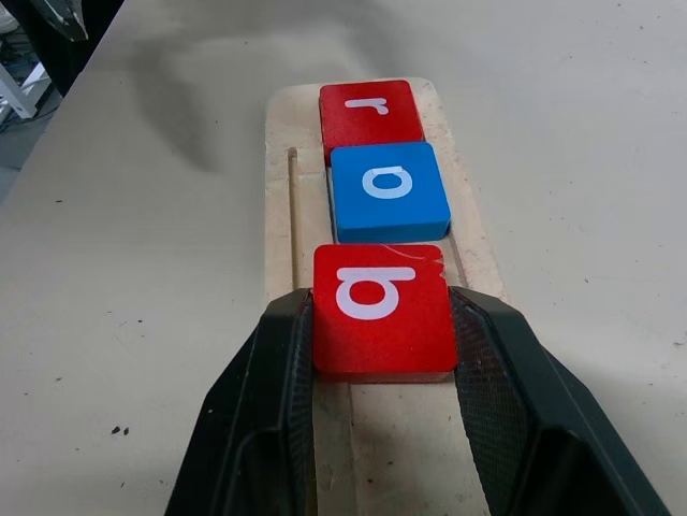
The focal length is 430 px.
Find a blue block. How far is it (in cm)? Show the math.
Position in the image: (390, 196)
Opposite edges: (333, 197), (443, 190)
Apparent span = √((443 - 333)² + (197 - 190)²) = 110 px
True span ≈ 3.0 cm
Depth = focal length × true span / apparent span = 430 × 3.0 / 110 = 11.7 cm
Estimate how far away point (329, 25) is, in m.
0.188
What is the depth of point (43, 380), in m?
0.104
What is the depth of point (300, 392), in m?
0.068
